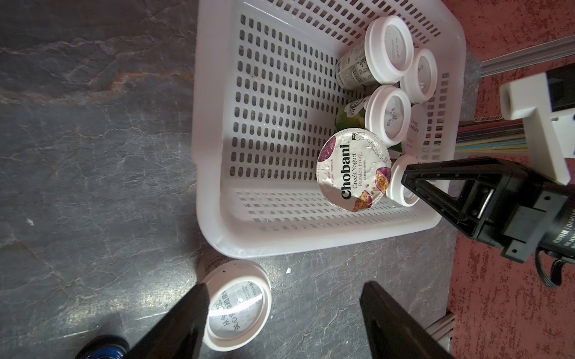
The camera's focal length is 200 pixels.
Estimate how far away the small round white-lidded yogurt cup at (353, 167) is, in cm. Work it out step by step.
Physical size ≈ 9.4 cm
Opposite edges: (351, 211), (355, 128)
Size in pixels = √((355 − 351)² + (211 − 128)²) = 83 px
Distance from the camera = focal length × physical size / size in pixels = 200 × 9.4 / 83 = 22.7 cm
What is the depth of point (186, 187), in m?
0.217
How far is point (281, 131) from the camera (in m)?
0.262
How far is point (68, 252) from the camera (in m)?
0.173
